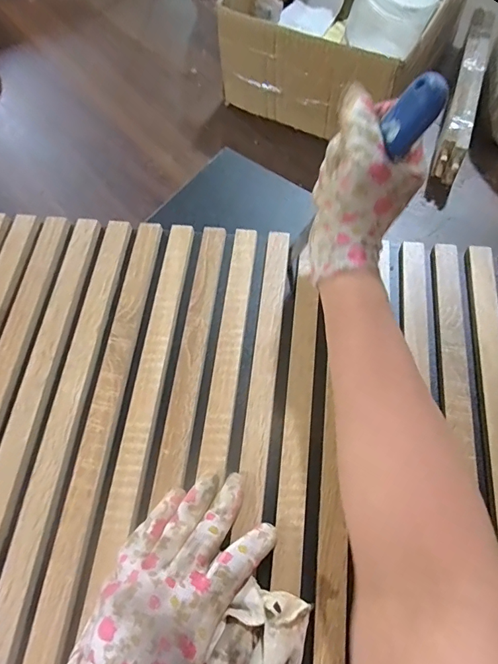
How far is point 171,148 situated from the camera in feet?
2.01

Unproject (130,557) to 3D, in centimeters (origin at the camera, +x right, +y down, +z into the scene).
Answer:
(-7.6, 14.6, 26.3)

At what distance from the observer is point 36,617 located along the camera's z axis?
273 millimetres

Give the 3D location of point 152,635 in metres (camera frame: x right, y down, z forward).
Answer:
(-0.054, 0.169, 0.222)

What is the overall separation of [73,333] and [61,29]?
61.9 cm

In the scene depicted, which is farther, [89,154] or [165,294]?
[89,154]

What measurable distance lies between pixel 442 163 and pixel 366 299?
0.37m

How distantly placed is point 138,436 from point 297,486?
129 millimetres

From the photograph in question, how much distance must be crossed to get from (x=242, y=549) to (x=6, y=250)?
1.146 feet

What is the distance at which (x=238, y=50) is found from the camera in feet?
1.82

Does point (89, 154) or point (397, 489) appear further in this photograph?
point (89, 154)

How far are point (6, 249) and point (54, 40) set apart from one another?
494 mm

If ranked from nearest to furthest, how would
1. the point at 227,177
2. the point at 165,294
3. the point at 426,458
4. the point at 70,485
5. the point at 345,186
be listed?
the point at 426,458 < the point at 345,186 < the point at 70,485 < the point at 165,294 < the point at 227,177

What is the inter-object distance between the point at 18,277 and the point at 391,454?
362 mm

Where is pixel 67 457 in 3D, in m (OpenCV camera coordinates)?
(-0.139, 0.098, 0.322)

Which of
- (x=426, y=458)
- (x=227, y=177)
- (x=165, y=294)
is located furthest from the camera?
(x=227, y=177)

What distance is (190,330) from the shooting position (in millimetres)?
364

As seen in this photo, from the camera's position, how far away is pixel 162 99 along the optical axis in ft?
2.14

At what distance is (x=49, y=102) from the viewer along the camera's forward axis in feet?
2.17

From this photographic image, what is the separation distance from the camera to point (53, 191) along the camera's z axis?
1.922ft

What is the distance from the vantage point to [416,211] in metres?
0.54

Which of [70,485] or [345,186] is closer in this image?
[345,186]

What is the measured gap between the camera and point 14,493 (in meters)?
0.32
